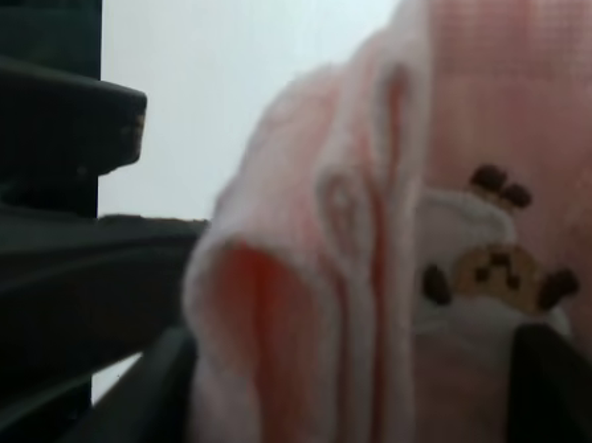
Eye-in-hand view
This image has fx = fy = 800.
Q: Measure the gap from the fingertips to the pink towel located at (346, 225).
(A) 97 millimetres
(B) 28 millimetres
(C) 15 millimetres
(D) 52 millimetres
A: B
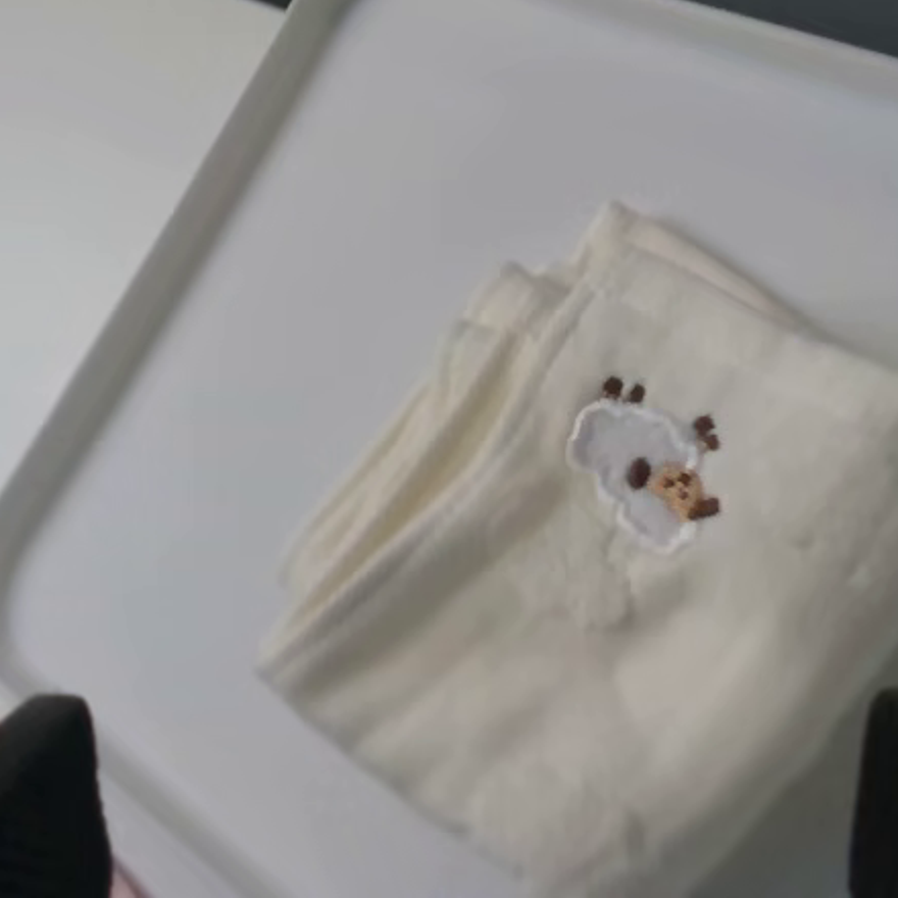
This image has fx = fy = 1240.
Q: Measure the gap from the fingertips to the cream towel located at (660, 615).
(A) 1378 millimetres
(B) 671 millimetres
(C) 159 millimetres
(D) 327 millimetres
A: C
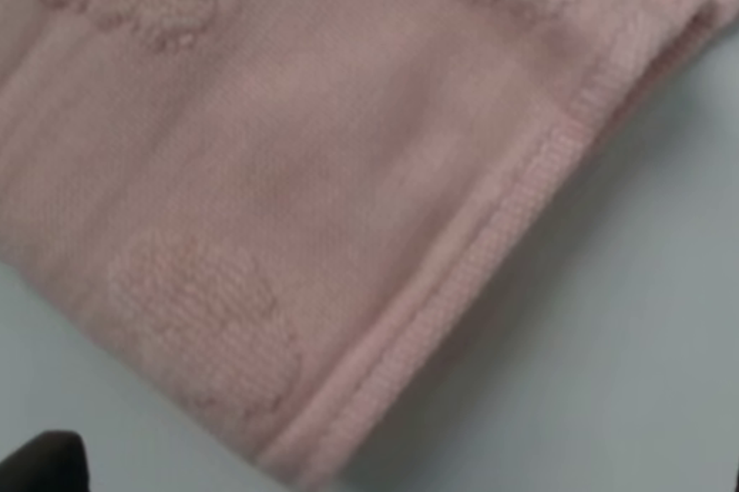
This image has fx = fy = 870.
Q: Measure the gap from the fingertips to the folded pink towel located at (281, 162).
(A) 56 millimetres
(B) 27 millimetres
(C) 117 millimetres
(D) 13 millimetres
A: A
